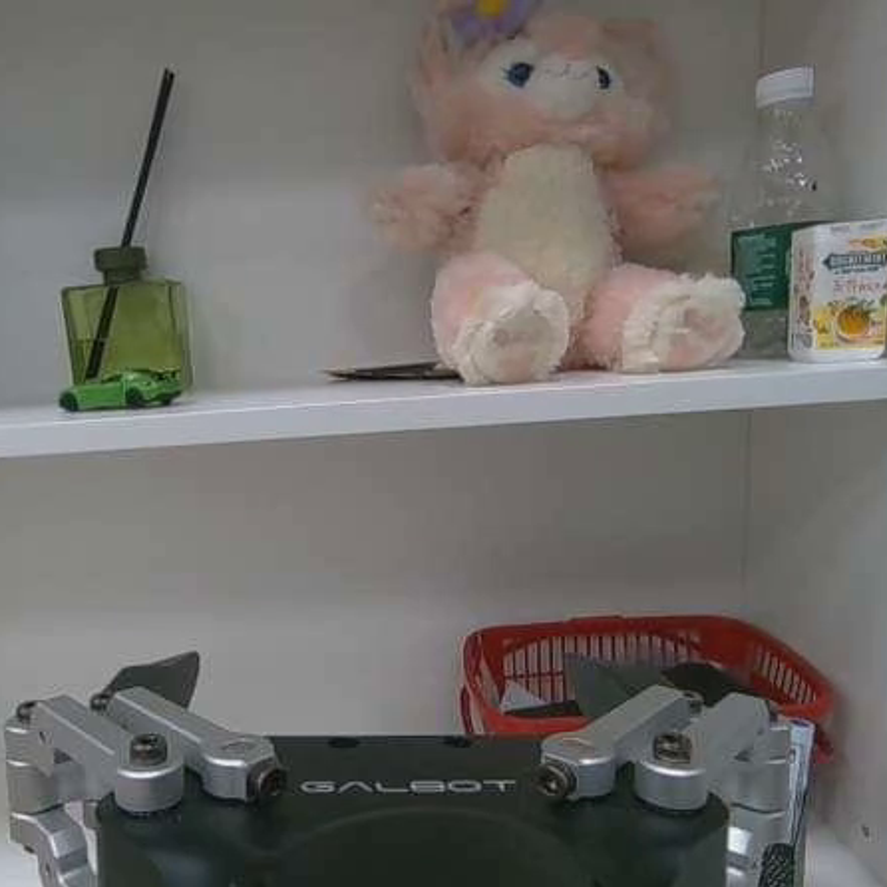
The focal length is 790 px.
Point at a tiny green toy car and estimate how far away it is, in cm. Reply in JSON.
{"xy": [130, 388], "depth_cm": 48.6}
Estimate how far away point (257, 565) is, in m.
0.701
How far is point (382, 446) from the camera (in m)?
0.675
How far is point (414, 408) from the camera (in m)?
0.433
